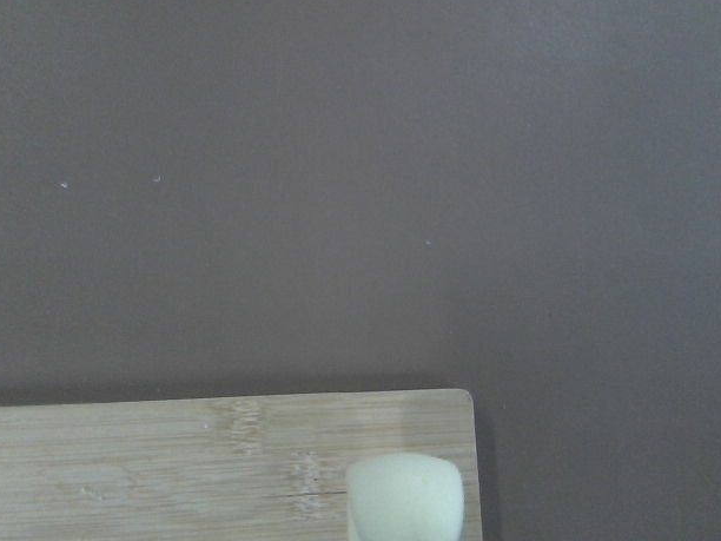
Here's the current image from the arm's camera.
**Give me the range from the camera to the point at (x=189, y=8). Tell me briefly.**
Close to 24.4 centimetres.

**Depth reading at the point at (x=515, y=436)? Answer in a sentence.**
Its depth is about 22.5 centimetres.

**I'd like the distance from the camera to the point at (x=371, y=220). Tell me briefly.**
Depth: 23.5 centimetres.

**Find the real distance, not the image one, between the point at (x=318, y=519) and the point at (x=112, y=289). Answer in a sentence.**
I get 11.9 centimetres.

